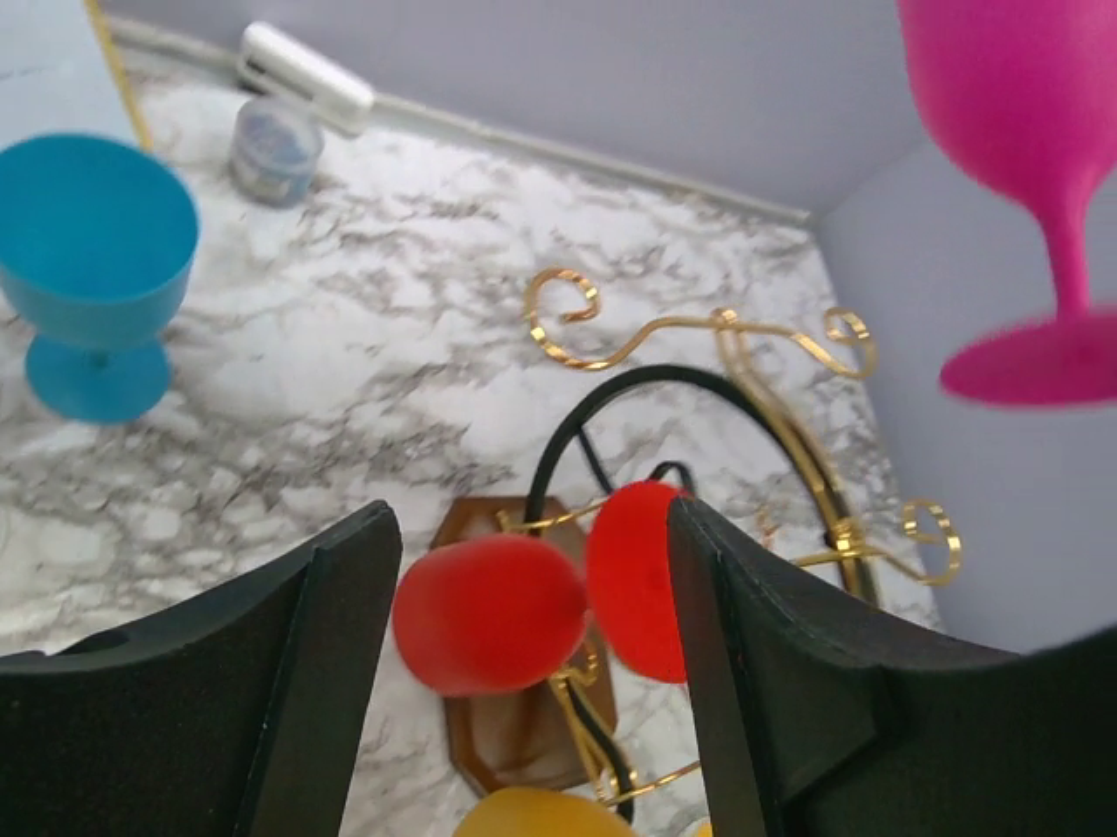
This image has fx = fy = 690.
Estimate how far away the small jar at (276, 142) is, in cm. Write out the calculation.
Real size ≈ 7.5 cm
Edge pixels: (255, 200), (291, 103)
Apparent size = sqrt((291 - 255)^2 + (200 - 103)^2) = 103 px
Depth = focal length * real size / apparent size = 690 * 7.5 / 103 = 50.2 cm
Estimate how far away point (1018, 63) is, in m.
0.21
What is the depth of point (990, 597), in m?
0.81
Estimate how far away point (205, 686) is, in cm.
6.8
